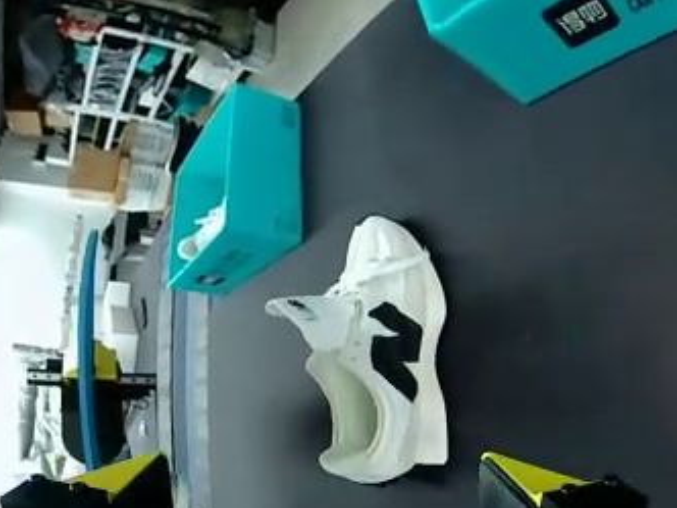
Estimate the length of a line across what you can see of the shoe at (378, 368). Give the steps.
Real size ≈ 20.8 cm
Edge pixels: (345, 272), (413, 466)
Size in the image = sqrt((413 - 345)^2 + (466 - 272)^2) = 206 px
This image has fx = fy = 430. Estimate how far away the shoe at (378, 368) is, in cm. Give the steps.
Depth = focal length * real size / size in the image = 430 * 20.8 / 206 = 43.4 cm
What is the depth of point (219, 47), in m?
2.921
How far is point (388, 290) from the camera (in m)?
0.433
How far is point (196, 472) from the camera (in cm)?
110.6
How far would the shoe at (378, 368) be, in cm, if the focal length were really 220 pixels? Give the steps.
Depth = focal length * real size / size in the image = 220 * 20.8 / 206 = 22.2 cm
